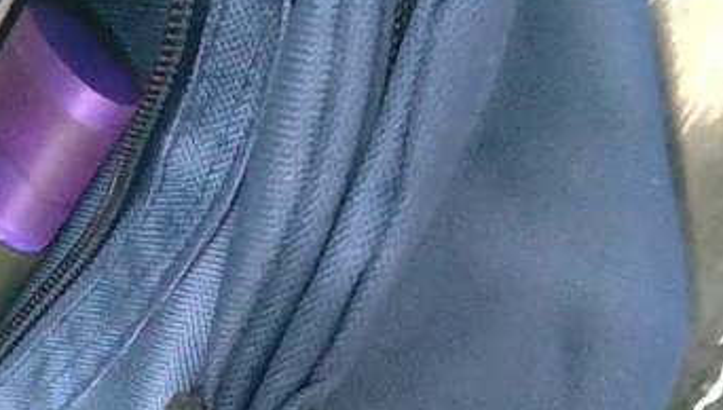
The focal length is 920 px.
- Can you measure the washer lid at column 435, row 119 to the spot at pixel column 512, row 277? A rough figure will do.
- Not in the image
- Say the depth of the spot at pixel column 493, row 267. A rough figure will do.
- 16 cm
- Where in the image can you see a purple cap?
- column 39, row 121
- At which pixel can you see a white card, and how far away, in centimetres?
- Not in this picture
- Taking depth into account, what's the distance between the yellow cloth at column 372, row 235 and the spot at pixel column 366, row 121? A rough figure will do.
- Not in view
